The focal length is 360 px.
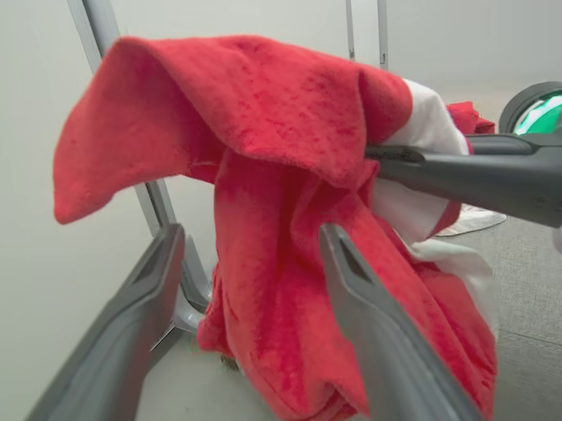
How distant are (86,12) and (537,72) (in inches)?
49.76

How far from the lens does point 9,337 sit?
0.493 meters

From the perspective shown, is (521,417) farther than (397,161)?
Yes

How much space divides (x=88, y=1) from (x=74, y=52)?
94 mm

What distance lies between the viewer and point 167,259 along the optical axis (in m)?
0.089

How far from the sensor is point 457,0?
1.146 meters

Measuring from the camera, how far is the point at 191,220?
806 mm

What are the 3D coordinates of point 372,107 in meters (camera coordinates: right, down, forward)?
(0.036, -0.040, 0.139)

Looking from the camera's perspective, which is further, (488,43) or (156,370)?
(488,43)

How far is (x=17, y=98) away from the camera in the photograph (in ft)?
1.550

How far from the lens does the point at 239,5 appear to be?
2.819 feet

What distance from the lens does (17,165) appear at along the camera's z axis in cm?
48.2

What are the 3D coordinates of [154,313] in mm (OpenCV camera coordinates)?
(-29, 24, 79)

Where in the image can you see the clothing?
(262, 119)

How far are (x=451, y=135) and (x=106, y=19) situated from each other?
0.631m

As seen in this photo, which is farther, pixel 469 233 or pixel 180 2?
pixel 180 2

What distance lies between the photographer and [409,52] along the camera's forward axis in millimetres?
1323

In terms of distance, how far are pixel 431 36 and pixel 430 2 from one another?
4.28 inches
